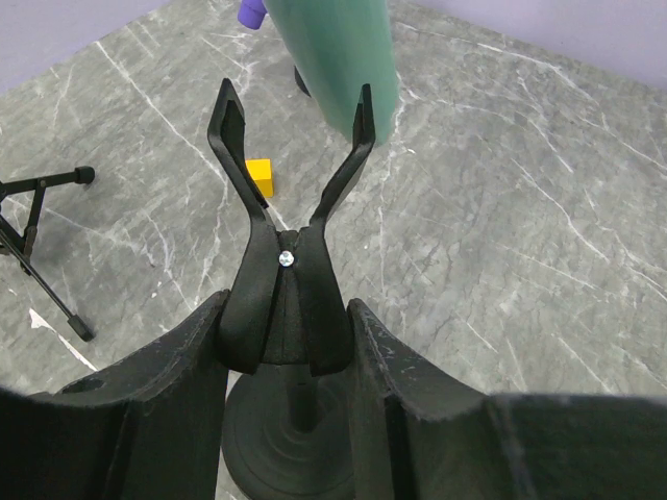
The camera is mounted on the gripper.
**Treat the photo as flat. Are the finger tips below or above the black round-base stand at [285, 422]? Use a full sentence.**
In the photo, the finger tips are above the black round-base stand at [285, 422].

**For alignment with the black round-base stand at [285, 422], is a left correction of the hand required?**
Yes

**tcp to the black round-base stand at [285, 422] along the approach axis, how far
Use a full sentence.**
Looking down the gripper's axis, the fingertips are behind the black round-base stand at [285, 422] by 16 millimetres.

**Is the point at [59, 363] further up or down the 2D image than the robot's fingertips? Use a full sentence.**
In the 2D image, the point at [59, 363] appears further down.

